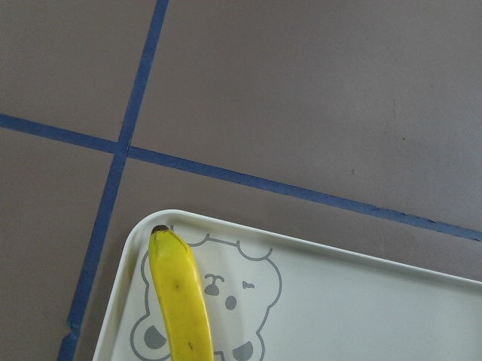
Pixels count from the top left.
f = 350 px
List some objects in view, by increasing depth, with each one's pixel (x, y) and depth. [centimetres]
1. yellow banana: [176, 279], 23.2 cm
2. white tray: [270, 296], 28.6 cm

